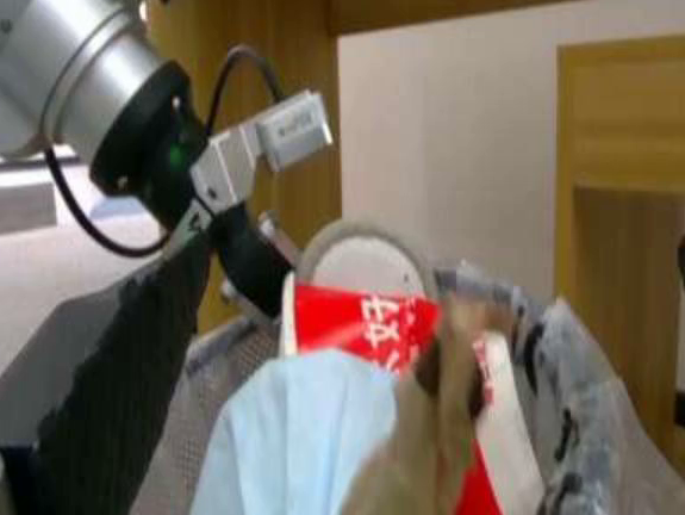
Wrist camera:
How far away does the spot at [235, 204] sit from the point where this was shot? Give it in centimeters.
Approximately 30.3 cm.
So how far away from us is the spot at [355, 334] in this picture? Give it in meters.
It's roughly 0.261 m from the lens.
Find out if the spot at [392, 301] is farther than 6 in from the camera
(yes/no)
Yes
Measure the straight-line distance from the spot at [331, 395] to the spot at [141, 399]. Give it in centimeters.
About 13.3 cm, straight-line.
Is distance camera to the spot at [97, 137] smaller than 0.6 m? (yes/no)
Yes
